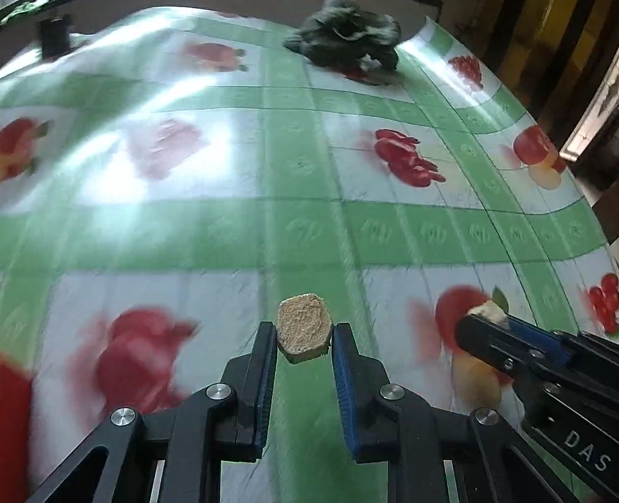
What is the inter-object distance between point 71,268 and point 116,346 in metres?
0.070

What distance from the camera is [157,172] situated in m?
0.229

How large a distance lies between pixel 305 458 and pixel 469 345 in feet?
0.324

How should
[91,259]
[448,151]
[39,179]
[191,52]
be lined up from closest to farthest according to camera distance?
1. [91,259]
2. [39,179]
3. [448,151]
4. [191,52]

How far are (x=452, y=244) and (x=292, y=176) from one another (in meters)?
0.138

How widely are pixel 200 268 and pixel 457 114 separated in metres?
0.393

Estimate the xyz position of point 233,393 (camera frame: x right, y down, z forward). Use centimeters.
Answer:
(-2.0, 3.7, 7.5)

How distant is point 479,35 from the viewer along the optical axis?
3.477 ft

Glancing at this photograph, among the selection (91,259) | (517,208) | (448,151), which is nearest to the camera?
(91,259)

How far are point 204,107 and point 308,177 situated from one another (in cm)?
15.0

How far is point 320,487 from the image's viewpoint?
12.3 cm

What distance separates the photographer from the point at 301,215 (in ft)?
0.732

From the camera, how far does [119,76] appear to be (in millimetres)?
285

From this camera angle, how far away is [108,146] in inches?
9.51

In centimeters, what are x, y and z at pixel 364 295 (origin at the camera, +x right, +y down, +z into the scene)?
(3.4, 2.7, 19.3)

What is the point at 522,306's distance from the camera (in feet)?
0.679

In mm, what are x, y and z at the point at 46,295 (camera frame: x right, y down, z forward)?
(-173, 28, 154)

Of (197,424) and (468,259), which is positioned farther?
(468,259)

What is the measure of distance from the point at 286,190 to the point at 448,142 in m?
0.221

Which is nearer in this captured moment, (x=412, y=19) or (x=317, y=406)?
(x=317, y=406)

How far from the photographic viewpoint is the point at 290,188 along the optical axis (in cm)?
23.8

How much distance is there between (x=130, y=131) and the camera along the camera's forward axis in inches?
10.13

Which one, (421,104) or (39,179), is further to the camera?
(421,104)
